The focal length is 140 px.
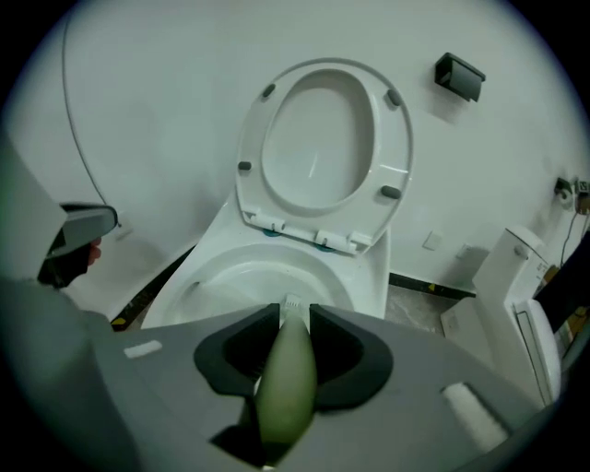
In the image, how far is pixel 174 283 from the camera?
20.6cm

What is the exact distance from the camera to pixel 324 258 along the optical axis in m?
0.30

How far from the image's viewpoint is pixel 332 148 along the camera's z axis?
0.823ft

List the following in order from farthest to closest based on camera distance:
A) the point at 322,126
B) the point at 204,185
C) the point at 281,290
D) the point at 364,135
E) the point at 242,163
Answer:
the point at 204,185 → the point at 281,290 → the point at 242,163 → the point at 322,126 → the point at 364,135

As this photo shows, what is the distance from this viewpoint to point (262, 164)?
0.915ft

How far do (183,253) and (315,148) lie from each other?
854mm

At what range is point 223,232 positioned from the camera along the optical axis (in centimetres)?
32.9

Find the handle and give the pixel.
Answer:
(289, 378)

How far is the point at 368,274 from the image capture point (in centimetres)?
25.8

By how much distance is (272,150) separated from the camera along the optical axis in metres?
0.27

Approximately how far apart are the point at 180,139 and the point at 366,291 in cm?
92.8

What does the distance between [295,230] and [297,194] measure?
0.08m

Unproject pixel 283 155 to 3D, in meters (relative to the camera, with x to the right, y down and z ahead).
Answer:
(-0.025, -0.176, 0.276)

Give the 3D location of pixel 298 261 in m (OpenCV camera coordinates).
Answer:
(0.008, 0.061, 0.334)

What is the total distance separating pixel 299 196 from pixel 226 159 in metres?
0.67

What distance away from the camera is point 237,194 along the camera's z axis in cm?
33.6

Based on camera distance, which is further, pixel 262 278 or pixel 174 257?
pixel 174 257

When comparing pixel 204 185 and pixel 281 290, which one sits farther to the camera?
pixel 204 185
